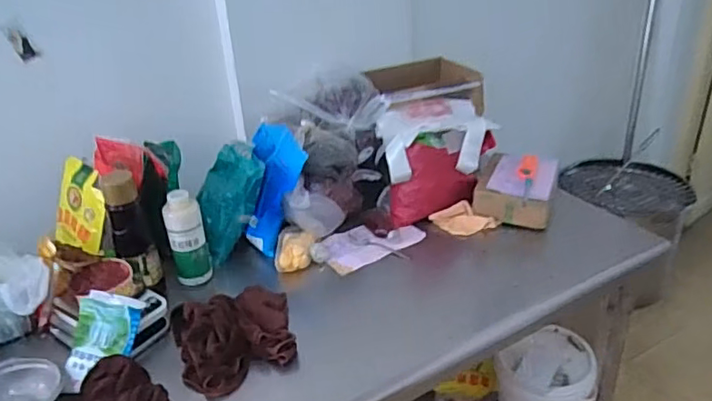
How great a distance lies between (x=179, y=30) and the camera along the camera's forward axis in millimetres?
1196

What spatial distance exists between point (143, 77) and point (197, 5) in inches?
7.41

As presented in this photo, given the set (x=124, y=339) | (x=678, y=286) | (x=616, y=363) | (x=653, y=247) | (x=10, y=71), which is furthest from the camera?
(x=678, y=286)

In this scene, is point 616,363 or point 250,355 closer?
point 250,355

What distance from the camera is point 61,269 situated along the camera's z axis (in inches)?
39.40

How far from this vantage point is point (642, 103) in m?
2.10

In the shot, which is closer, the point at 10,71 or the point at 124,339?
the point at 124,339

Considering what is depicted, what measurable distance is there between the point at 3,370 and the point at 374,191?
2.678ft

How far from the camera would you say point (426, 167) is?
1.26 m

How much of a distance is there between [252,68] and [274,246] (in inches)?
15.65

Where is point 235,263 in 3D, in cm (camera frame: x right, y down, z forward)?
(-25.3, 13.2, 121.3)

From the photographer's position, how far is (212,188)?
1.19 metres

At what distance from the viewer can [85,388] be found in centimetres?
88.1

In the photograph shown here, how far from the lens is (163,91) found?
1216 mm

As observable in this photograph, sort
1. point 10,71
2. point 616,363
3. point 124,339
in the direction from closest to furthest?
point 124,339 < point 10,71 < point 616,363

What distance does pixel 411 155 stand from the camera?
1258mm

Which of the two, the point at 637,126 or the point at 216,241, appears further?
the point at 637,126

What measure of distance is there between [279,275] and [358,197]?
30.9 centimetres

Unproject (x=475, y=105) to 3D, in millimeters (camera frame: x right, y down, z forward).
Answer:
(296, -234, 1432)

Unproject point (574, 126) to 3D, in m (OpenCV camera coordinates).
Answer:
(0.892, -0.300, 2.357)

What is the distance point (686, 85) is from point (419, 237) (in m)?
1.45

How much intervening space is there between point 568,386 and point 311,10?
3.466ft

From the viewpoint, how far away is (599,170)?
84.90 inches
